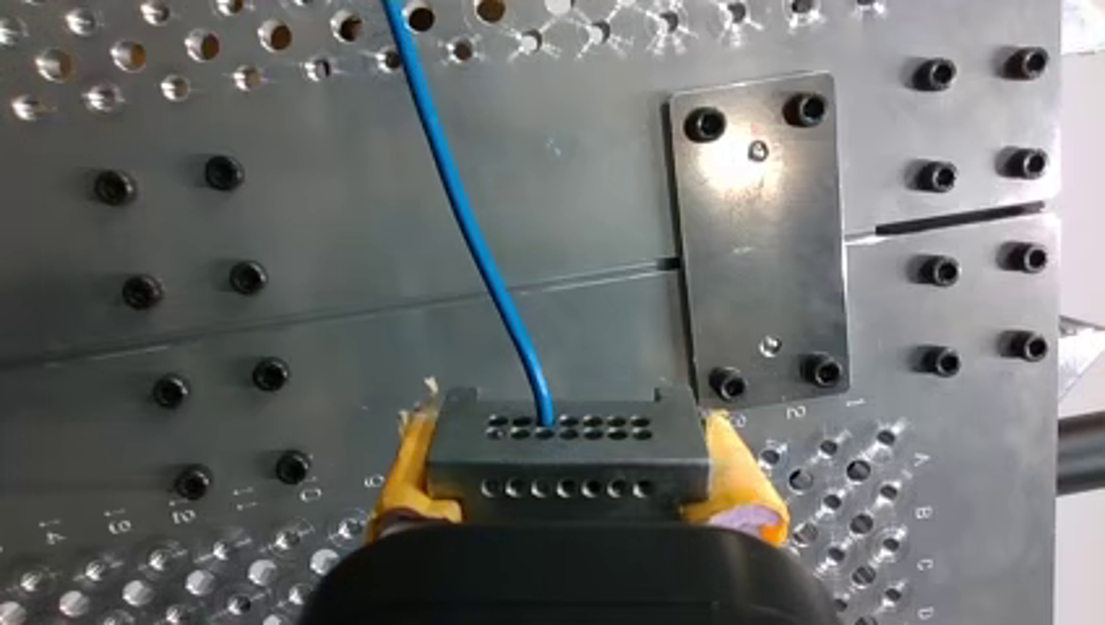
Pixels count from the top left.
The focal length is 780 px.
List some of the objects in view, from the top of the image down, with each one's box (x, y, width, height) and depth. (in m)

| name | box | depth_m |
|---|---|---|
| black bolt | [1006, 47, 44, 34] | 0.239 |
| black bolt | [912, 57, 44, 34] | 0.239 |
| rectangular metal plate | [667, 76, 180, 330] | 0.240 |
| black bolt | [784, 94, 45, 34] | 0.232 |
| black bolt | [1003, 148, 47, 32] | 0.244 |
| black bolt | [206, 156, 39, 37] | 0.224 |
| black bolt | [915, 161, 44, 32] | 0.242 |
| black bolt | [94, 169, 44, 37] | 0.223 |
| black bolt | [920, 255, 42, 31] | 0.252 |
| black bolt | [229, 260, 39, 34] | 0.232 |
| black bolt | [122, 276, 42, 34] | 0.230 |
| black bolt | [1006, 331, 44, 31] | 0.262 |
| black bolt | [923, 346, 39, 32] | 0.261 |
| black bolt | [800, 354, 44, 34] | 0.252 |
| black bolt | [253, 357, 39, 36] | 0.240 |
| black bolt | [709, 367, 39, 34] | 0.249 |
| black bolt | [151, 375, 39, 34] | 0.238 |
| black bolt | [276, 451, 37, 33] | 0.247 |
| black bolt | [172, 464, 42, 36] | 0.243 |

